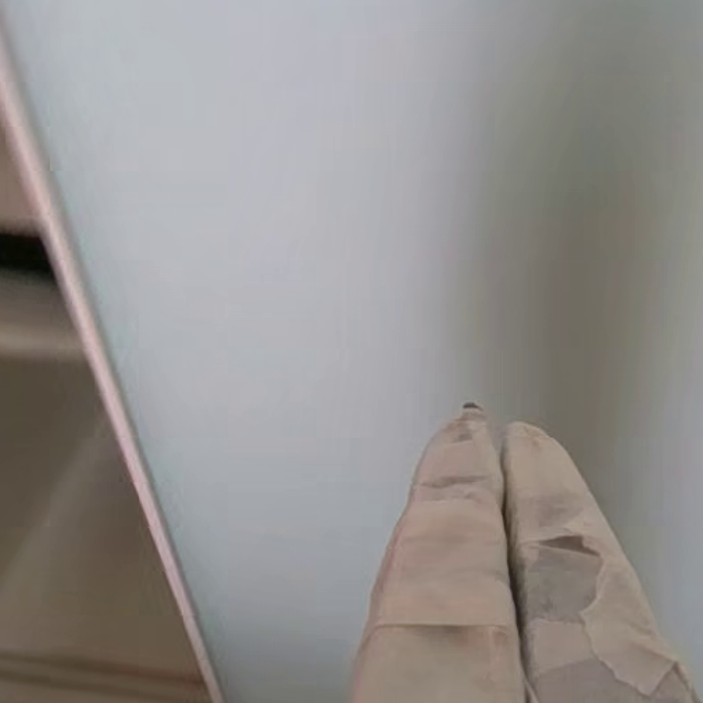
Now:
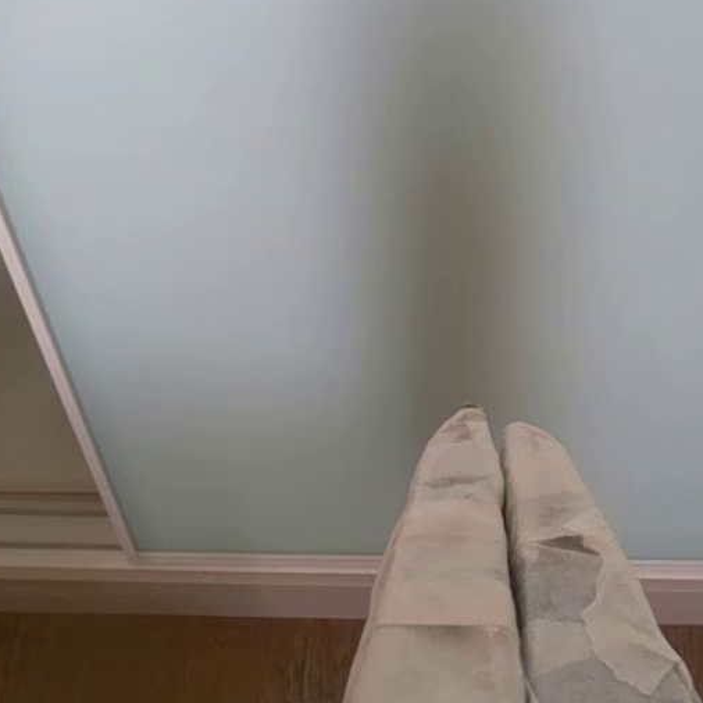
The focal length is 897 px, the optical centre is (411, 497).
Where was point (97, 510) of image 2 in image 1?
[212, 698]
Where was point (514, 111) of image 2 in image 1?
[631, 475]
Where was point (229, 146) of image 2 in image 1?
[368, 476]
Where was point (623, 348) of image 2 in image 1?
out of view
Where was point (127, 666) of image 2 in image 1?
out of view
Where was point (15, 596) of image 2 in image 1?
out of view
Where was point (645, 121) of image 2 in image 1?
out of view
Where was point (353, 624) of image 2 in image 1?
out of view
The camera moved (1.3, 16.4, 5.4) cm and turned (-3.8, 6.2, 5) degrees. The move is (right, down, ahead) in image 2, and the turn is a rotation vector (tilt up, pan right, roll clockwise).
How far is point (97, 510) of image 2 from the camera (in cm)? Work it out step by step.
Same point in image 1: (212, 698)
Lens distortion: small
With the camera's turn undone = (212, 698) rotated by (3.8, -6.2, -5) degrees = (127, 662)
Shift in y = 662 - 510 = 152 px
Pixels from centre = 662 - 497 = 165 px
Depth = (focal length * move down - pixels from centre * move ahead) / shift = (897 * 16.4 - 165 * 5.4) / 152 = (14710.8 - 891) / 152 = 13819.8 / 152 = 90.9 cm
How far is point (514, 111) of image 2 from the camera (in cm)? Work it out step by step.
Same point in image 1: (631, 475)
Lens distortion: small
With the camera's turn undone = (631, 475) rotated by (3.8, -6.2, -5) degrees = (526, 402)
Shift in y = 402 - 111 = 291 px
Pixels from centre = 402 - 497 = -95 px
Depth = (focal length * move down - pixels from centre * move ahead) / shift = (897 * 16.4 - (-95) * 5.4) / 291 = (14710.8 - (-513)) / 291 = 15223.8 / 291 = 52.3 cm
